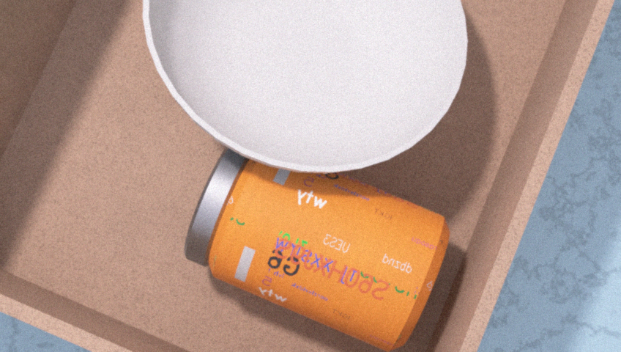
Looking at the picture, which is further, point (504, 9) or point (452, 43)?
point (504, 9)

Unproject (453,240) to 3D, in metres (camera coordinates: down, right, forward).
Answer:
(0.040, 0.087, 0.569)

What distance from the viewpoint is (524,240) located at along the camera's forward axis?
572mm

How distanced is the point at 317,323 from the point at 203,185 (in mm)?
109

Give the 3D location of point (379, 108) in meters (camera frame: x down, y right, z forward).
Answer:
(-0.039, 0.040, 0.542)

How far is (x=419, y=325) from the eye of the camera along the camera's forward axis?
1.845 feet

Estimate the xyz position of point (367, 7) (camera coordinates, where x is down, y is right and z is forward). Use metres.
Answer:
(-0.102, 0.035, 0.565)

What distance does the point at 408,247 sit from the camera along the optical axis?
1.604 feet

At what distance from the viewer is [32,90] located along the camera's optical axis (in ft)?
1.905

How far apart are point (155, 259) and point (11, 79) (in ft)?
0.445

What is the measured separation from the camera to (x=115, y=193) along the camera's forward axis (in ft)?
1.883

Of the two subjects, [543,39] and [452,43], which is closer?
[452,43]

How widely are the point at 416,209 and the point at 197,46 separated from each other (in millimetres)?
154

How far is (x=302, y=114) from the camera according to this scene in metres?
0.538

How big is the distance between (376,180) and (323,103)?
64 millimetres

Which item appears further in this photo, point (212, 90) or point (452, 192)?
point (452, 192)

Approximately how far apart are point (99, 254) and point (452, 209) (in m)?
0.218

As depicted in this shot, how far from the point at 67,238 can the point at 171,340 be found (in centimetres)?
8.9

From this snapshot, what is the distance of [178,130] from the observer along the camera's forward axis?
57.9 centimetres

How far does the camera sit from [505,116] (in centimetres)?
58.0

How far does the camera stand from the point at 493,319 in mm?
566
